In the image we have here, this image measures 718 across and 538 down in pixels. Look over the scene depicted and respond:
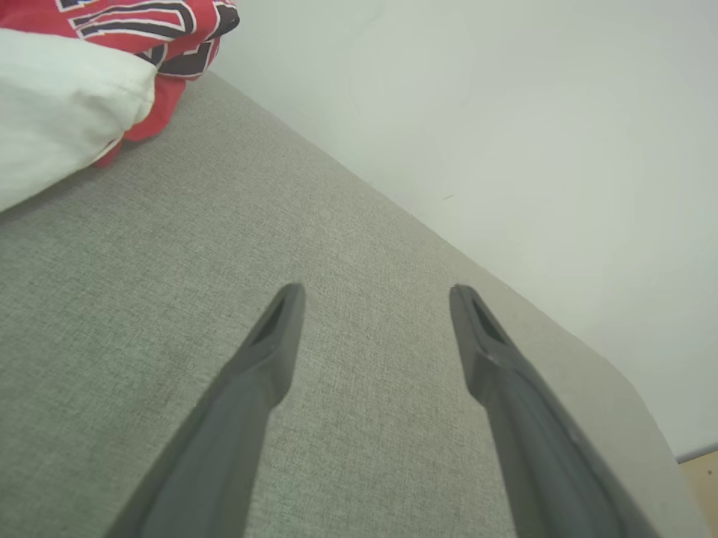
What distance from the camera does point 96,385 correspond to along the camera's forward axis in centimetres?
14.8

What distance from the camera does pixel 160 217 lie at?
0.713 feet

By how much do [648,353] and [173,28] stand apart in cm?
108.7

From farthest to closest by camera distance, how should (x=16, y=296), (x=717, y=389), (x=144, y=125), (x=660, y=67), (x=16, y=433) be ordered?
(x=717, y=389)
(x=660, y=67)
(x=144, y=125)
(x=16, y=296)
(x=16, y=433)

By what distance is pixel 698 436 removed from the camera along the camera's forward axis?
1.026m

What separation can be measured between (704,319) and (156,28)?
108.9 cm

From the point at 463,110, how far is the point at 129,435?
1.946ft

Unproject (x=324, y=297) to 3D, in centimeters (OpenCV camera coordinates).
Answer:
(-2.4, 2.0, 25.3)

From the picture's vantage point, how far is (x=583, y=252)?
2.300 feet

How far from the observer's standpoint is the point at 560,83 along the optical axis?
54.2 centimetres

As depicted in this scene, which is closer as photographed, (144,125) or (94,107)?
(94,107)

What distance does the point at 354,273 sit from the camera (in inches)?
11.44

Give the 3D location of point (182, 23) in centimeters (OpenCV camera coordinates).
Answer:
(-9.9, -13.7, 20.4)

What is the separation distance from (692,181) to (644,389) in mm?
597

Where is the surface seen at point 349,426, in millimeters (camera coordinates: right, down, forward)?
(-5, 91, 204)

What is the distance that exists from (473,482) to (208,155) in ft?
0.996

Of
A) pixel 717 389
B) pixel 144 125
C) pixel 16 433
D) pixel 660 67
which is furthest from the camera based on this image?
pixel 717 389

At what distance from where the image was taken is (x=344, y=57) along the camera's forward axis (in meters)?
0.544

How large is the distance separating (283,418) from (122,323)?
90mm

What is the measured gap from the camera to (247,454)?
0.068 meters

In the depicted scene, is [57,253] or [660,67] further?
[660,67]

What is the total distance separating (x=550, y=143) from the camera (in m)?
0.593

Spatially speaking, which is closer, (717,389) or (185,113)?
(185,113)
